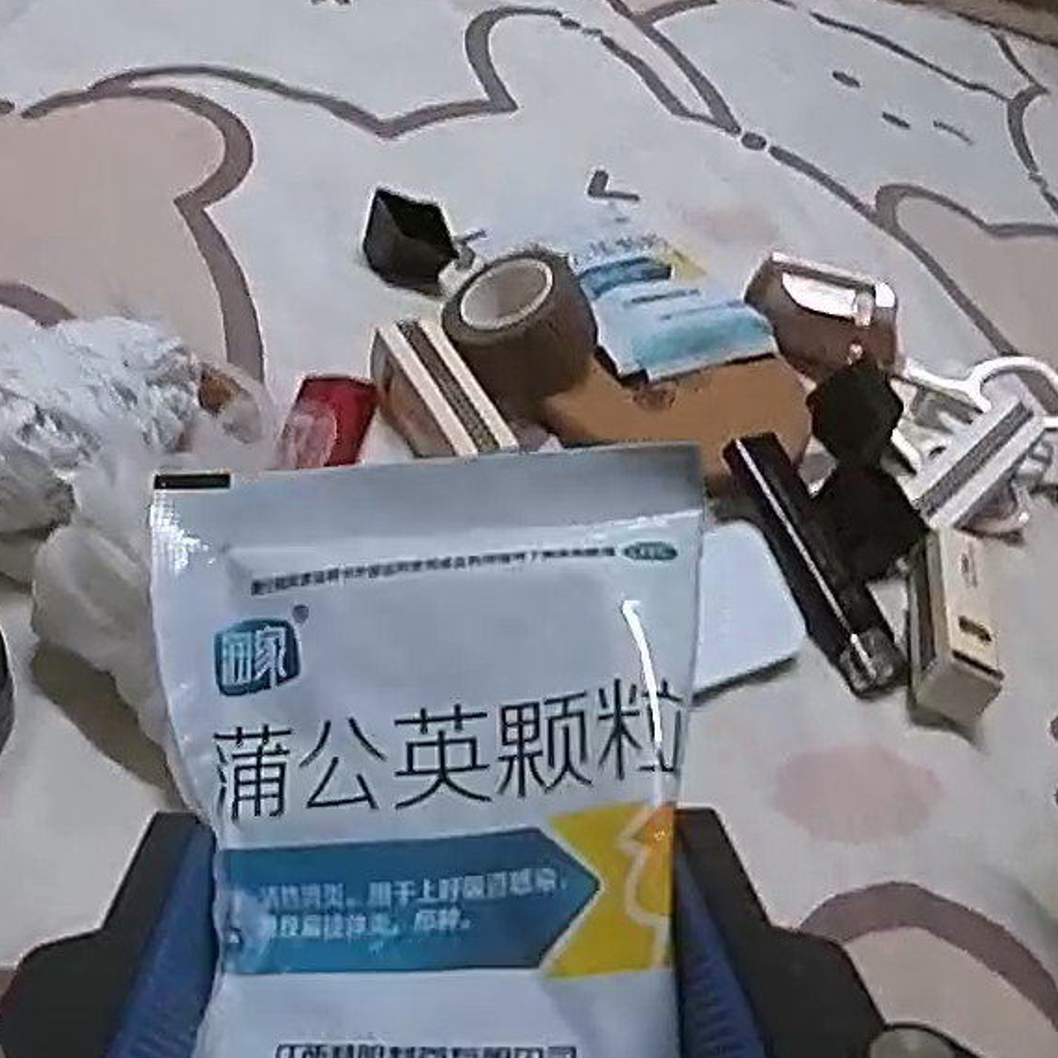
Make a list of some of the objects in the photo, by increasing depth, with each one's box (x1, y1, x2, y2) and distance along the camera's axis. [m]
1. small beige box: [907, 528, 1004, 729]; 0.271 m
2. black tube: [723, 433, 904, 697]; 0.290 m
3. red small box: [277, 374, 377, 470]; 0.316 m
4. brown tape roll: [443, 251, 599, 415]; 0.323 m

